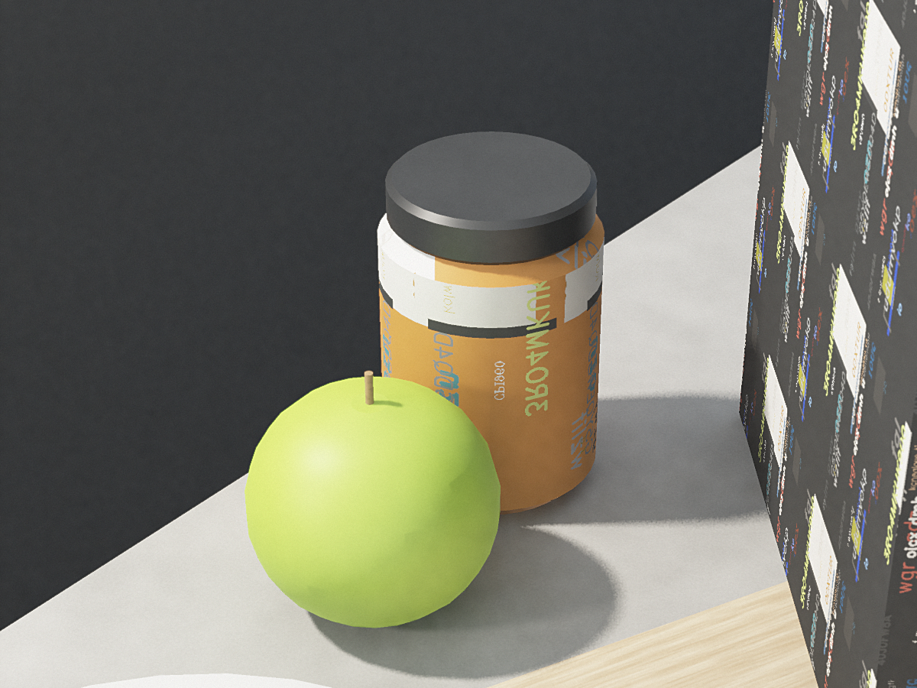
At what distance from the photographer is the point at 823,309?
54.8cm

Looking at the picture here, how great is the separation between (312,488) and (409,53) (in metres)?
0.526

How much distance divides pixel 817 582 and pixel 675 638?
48 millimetres

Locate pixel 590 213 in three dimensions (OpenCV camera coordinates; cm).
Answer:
(4.1, -4.0, 60.1)

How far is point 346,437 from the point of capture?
55.7 cm

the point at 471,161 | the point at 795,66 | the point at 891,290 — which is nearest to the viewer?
the point at 891,290

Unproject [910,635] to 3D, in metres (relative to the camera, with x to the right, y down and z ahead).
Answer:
(0.113, 0.073, 0.489)

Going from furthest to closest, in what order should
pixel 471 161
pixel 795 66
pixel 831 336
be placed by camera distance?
1. pixel 471 161
2. pixel 795 66
3. pixel 831 336

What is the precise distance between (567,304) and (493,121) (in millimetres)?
535

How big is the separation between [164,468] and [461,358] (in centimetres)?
42.6

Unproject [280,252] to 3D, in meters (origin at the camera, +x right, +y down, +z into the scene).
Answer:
(-0.092, -0.047, 1.012)

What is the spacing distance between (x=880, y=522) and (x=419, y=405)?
0.146m

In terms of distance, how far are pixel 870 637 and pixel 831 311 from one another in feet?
0.301

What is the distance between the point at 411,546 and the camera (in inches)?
21.77

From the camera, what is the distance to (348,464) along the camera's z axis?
55.3cm

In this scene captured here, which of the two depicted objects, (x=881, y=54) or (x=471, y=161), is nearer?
(x=881, y=54)

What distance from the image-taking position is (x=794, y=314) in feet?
1.930

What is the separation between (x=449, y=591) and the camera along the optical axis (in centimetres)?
57.0

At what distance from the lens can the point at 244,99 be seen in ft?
3.125

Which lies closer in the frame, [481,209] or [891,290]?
[891,290]

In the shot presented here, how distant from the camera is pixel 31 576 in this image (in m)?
0.947

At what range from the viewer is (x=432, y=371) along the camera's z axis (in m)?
0.610
